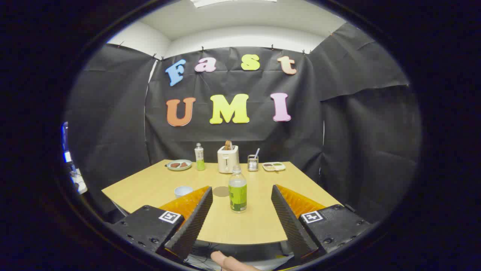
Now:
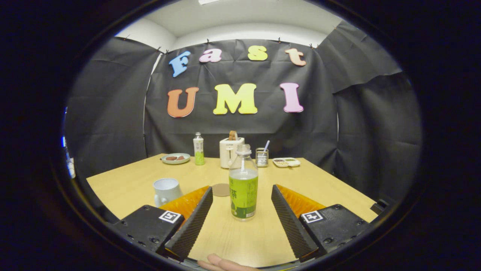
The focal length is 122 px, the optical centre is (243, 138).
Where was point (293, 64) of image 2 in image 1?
[284, 73]
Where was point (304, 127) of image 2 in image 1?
[291, 134]
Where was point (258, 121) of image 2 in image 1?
[250, 129]
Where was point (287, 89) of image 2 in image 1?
[276, 99]
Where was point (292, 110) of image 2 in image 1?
[280, 119]
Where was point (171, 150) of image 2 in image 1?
[173, 156]
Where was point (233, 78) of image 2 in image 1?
[227, 89]
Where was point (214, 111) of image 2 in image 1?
[210, 121]
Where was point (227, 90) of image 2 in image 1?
[222, 101]
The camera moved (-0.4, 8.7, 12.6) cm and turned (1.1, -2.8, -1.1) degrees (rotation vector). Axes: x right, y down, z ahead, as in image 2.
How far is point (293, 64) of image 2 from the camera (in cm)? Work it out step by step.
Same point in image 1: (284, 73)
Lens distortion: too large to triangulate
Depth by eye ≈ 86.8 cm
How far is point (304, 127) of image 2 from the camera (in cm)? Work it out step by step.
Same point in image 1: (291, 134)
Lens distortion: too large to triangulate
Depth by eye ≈ 88.8 cm
